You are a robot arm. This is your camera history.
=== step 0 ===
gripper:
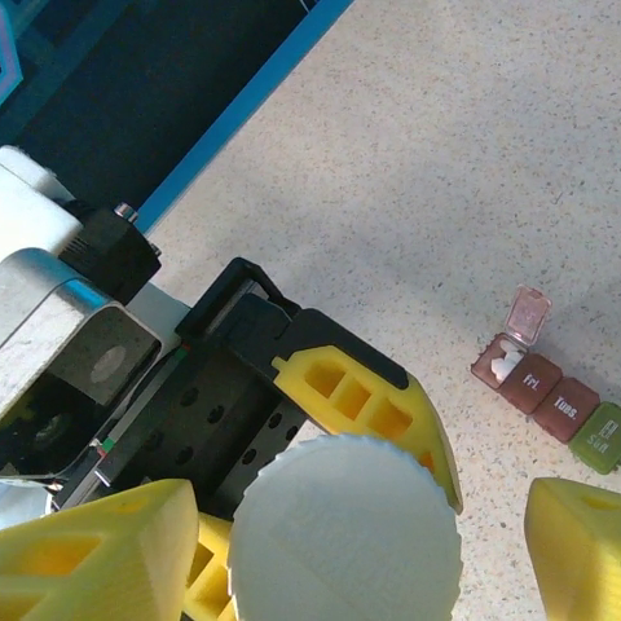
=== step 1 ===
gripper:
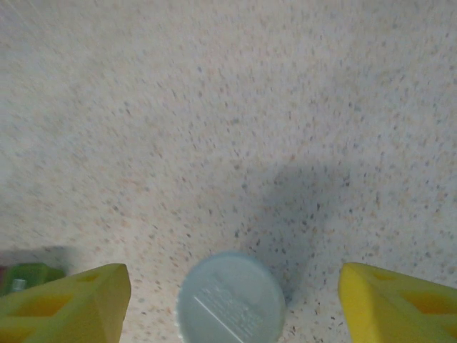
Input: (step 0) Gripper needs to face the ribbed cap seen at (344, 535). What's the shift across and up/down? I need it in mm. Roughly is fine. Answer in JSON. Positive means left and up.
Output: {"left_mm": 3, "up_mm": -1}
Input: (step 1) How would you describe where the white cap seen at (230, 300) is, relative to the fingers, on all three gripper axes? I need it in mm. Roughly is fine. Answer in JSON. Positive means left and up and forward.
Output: {"left_mm": 1, "up_mm": -14, "forward_mm": 3}
